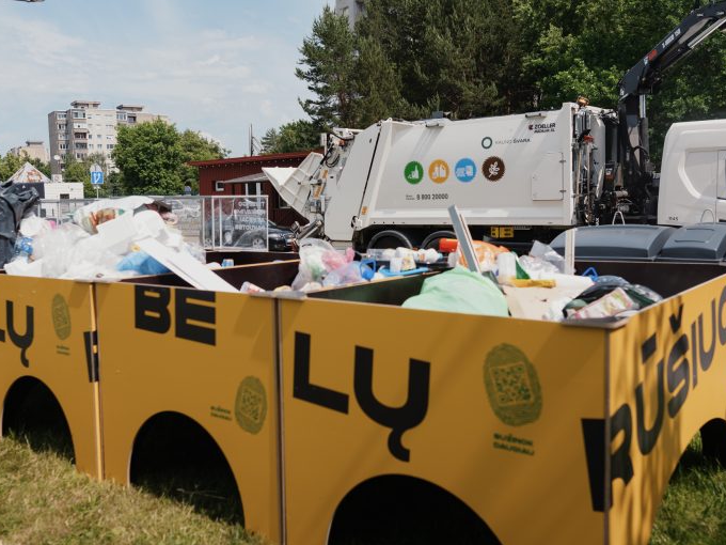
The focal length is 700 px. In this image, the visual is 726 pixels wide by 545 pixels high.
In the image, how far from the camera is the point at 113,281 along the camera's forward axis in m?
3.32

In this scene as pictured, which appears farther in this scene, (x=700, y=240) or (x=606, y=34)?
(x=606, y=34)

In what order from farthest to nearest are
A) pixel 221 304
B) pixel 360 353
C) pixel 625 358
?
pixel 221 304 → pixel 360 353 → pixel 625 358

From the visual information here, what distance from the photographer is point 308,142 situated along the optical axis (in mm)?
37209

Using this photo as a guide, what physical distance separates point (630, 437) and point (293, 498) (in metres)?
1.30

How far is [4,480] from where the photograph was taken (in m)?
3.61

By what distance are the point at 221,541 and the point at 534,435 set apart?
151 cm

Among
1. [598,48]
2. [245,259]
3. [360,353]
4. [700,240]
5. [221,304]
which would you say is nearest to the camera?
[360,353]

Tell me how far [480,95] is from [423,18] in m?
6.88

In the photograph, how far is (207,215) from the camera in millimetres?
18626

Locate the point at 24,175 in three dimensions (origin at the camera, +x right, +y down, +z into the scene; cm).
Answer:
(-1557, -444, 3192)

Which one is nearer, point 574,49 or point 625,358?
point 625,358

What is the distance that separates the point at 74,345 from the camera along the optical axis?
3487 millimetres

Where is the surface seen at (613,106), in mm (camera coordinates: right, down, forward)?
(8887, -5901, 24949)

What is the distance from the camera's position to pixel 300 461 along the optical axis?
268cm

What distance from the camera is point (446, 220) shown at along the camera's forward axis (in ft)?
38.7

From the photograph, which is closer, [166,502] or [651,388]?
[651,388]

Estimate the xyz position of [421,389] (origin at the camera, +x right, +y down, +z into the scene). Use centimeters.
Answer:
(19, 38, 228)

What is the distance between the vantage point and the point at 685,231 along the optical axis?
6215 millimetres

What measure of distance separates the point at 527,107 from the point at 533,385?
3165cm

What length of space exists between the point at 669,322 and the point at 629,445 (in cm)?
51

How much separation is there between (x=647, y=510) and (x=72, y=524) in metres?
2.37

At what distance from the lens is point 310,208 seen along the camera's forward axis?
46.0 feet
